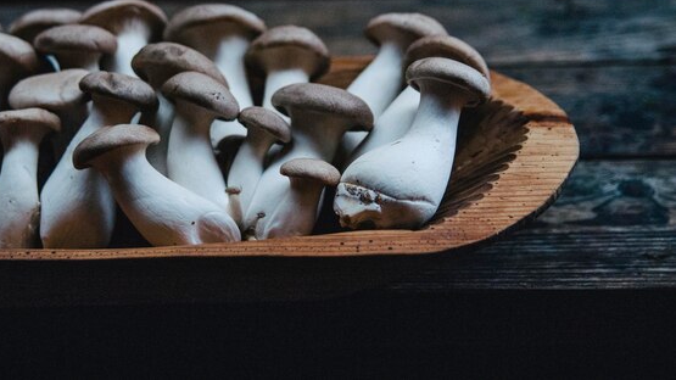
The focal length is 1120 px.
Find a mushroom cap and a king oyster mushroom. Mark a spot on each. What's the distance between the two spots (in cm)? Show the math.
Mushroom cap: at (324, 104), depth ≈ 61.0 cm
King oyster mushroom: at (88, 188), depth ≈ 60.1 cm
Gap across the image ≈ 13.5 cm
Depth gap = 61.0 − 60.1 = 0.9 cm
Total distance = √(gap across the image² + depth gap²) = √(13.5² + 0.9²) = 13.5 cm
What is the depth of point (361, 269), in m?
0.530
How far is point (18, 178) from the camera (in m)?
0.616
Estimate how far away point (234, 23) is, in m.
0.694
